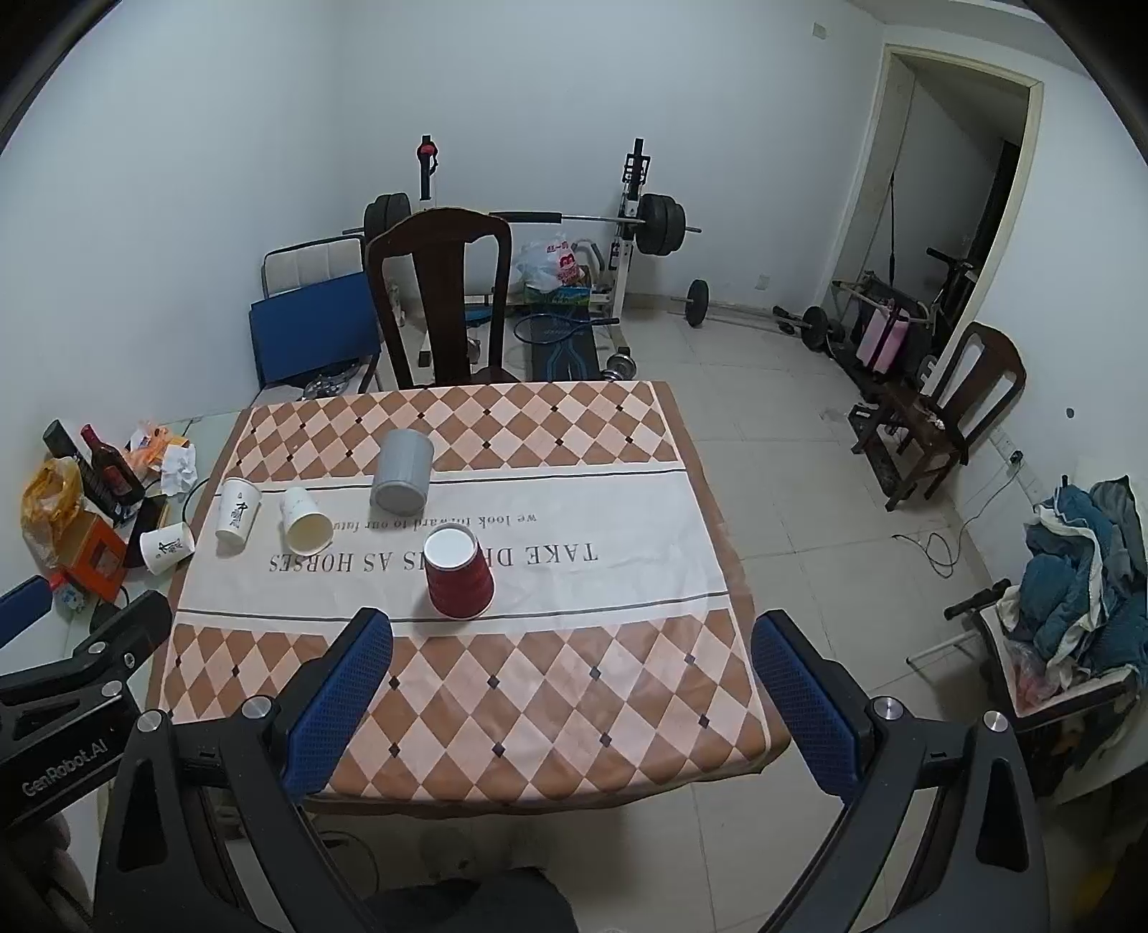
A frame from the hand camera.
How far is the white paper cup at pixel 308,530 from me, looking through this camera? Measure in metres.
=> 0.542 metres, roughly.
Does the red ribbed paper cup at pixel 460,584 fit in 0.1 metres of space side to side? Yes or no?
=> yes
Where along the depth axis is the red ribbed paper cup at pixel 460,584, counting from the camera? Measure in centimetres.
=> It's 47.6 centimetres away.
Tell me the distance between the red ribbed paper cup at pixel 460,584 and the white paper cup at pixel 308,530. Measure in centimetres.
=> Around 25.7 centimetres, point to point.
